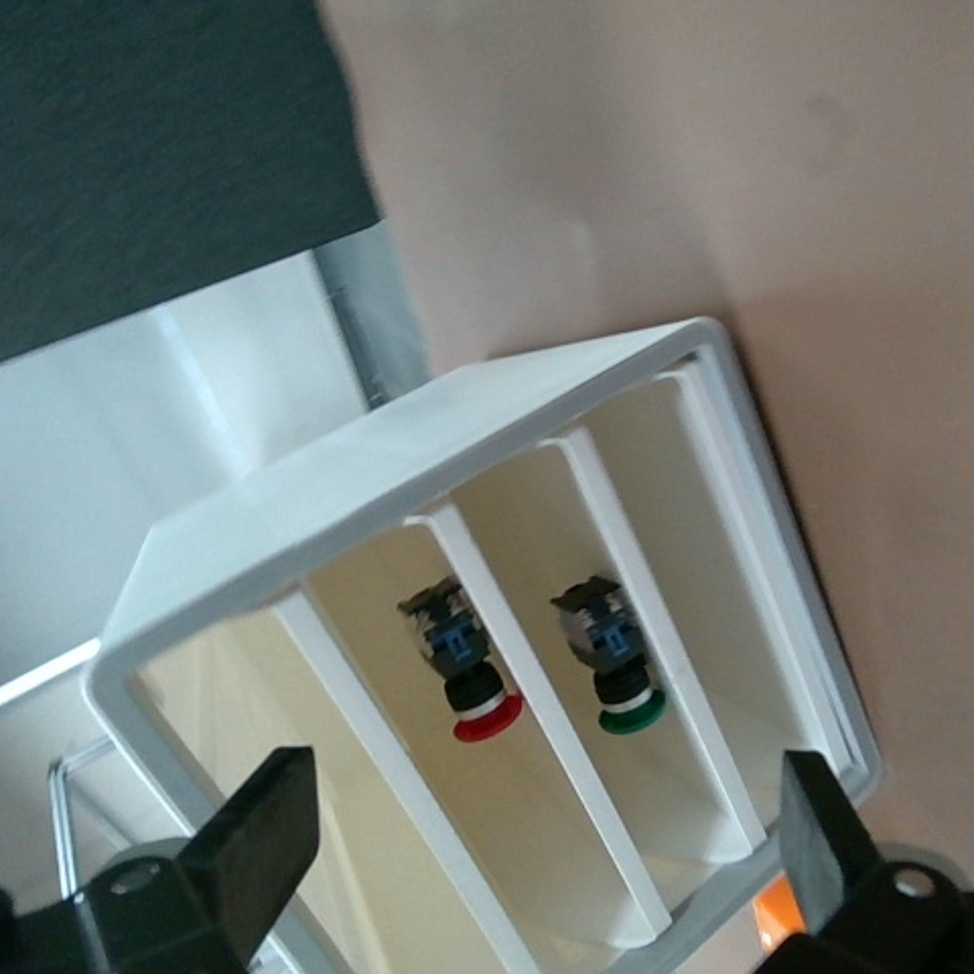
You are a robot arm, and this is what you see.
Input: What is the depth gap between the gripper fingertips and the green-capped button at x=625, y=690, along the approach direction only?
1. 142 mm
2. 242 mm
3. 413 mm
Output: 2.
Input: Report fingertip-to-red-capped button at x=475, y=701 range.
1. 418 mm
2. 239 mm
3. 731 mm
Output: 2.
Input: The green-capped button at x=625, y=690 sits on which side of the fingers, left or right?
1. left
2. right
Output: 2.
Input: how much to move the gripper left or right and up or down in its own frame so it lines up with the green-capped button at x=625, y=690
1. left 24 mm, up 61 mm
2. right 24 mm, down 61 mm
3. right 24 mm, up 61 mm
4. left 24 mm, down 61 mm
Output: 2.
